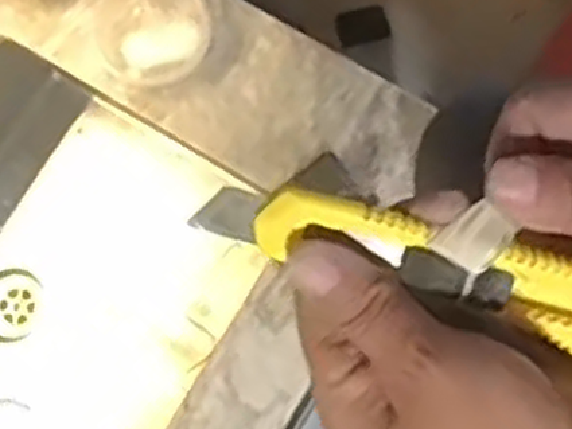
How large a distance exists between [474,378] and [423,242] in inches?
1.85

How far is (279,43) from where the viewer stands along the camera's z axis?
40.35 inches

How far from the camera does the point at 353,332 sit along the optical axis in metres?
0.32

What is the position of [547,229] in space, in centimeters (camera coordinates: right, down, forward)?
(8.5, 0.5, 32.4)

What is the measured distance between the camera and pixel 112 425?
1.26 metres

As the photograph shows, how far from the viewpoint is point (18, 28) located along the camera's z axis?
1043mm

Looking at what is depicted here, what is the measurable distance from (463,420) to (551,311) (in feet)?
0.18

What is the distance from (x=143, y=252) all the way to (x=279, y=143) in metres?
0.37

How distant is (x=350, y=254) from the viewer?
12.65 inches

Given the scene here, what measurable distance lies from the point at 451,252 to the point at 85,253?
997 millimetres

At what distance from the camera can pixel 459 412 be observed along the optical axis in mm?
299

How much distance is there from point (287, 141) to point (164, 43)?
0.510ft

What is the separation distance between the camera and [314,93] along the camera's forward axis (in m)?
1.01

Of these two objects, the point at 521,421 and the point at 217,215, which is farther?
the point at 217,215

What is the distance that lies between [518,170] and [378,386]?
3.25 inches

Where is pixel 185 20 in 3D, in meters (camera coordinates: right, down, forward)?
(-0.100, -0.193, 1.000)

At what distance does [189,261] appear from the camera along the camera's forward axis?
4.282ft

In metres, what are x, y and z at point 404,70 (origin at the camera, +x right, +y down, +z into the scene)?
(0.233, -0.284, 1.957)

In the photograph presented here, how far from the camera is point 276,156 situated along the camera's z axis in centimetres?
99.1
